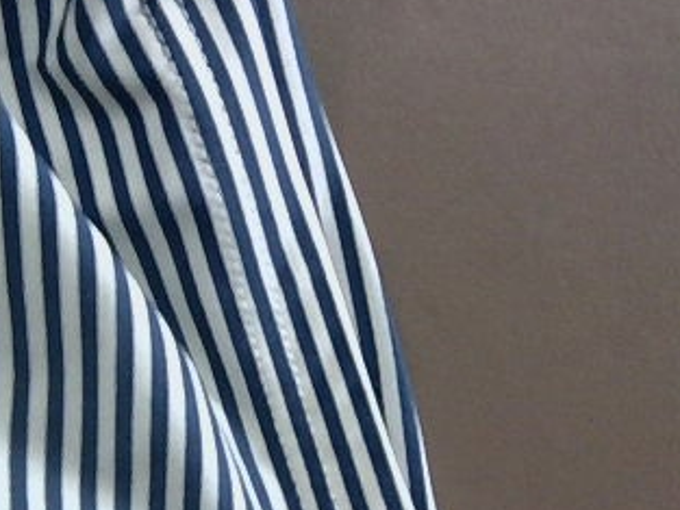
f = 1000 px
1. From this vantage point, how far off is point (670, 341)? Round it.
21 centimeters.
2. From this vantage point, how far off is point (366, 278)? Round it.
19 centimeters.
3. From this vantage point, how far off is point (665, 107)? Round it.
21 centimeters.
